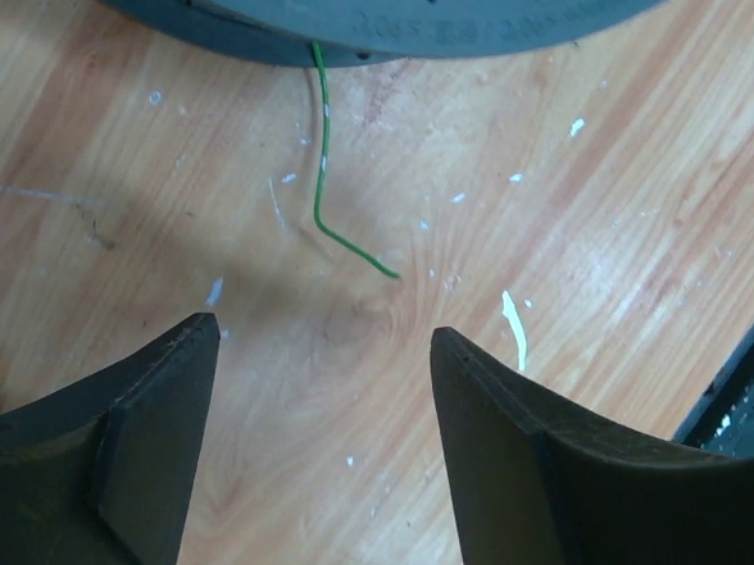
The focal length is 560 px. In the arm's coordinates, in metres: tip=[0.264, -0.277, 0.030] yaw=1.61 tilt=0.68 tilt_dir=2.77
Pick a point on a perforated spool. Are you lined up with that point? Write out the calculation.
Perforated spool: at (408, 1)
Going straight down, the gripper lands at: (303, 309)
Offset right in the picture: about -0.003 m
Offset up in the picture: about 0.073 m
Picture right, in the arm's axes = (cos(yaw), sin(yaw)) = (cos(1.61), sin(1.61)) = (-0.039, 0.999)
Picture up, in the arm's axes = (-sin(yaw), cos(yaw)) = (-0.999, -0.039)
Move = offset right * picture right + offset up * picture up = -0.003 * (-0.039, 0.999) + 0.073 * (-0.999, -0.039) = (-0.073, -0.006) m
Target = tip + move = (0.264, -0.277) + (-0.073, -0.006) = (0.191, -0.283) m
Distance to move = sqrt((-0.073)^2 + (-0.006)^2) = 0.073 m
Lined up (within 0.02 m)? 0.073 >= 0.02, so no
